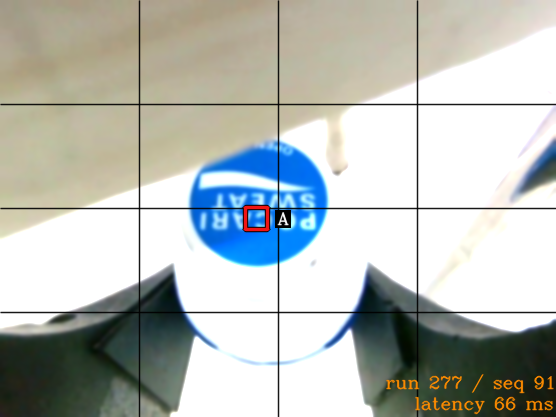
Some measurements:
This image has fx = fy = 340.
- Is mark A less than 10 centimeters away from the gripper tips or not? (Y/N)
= Y.
